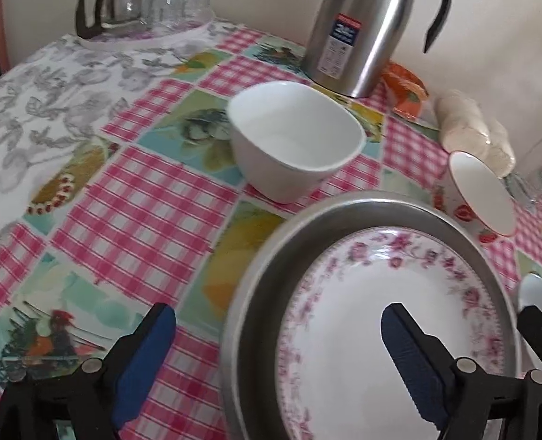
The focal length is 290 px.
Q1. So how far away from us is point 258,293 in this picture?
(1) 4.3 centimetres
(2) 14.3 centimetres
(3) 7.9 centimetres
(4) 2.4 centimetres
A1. (2) 14.3 centimetres

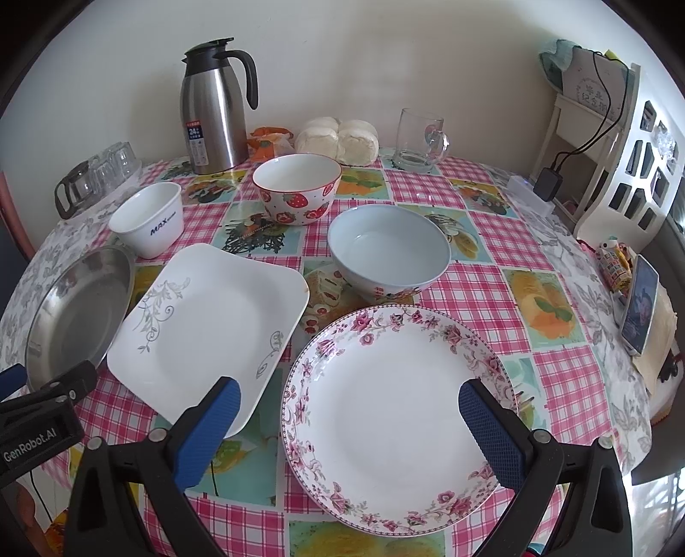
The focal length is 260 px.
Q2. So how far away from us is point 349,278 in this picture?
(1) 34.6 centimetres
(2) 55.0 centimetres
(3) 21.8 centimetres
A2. (3) 21.8 centimetres

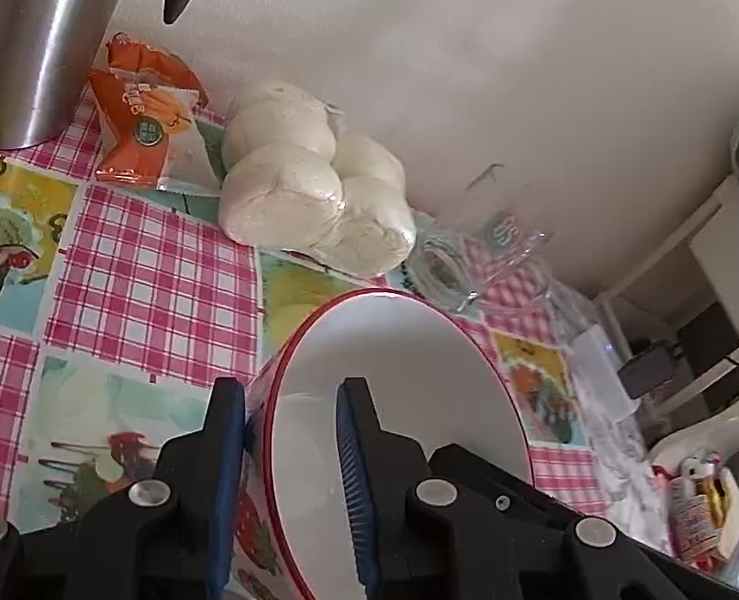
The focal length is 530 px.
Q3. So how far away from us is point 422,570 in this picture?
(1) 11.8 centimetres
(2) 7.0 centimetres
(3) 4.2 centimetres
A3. (2) 7.0 centimetres

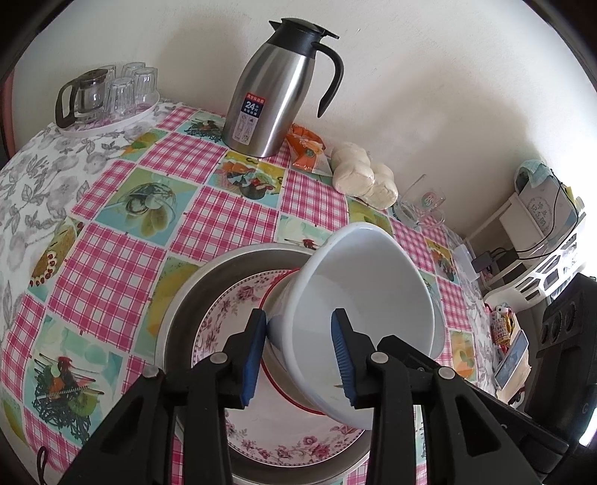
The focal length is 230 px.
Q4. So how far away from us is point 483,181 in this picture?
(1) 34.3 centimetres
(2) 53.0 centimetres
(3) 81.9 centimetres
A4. (2) 53.0 centimetres

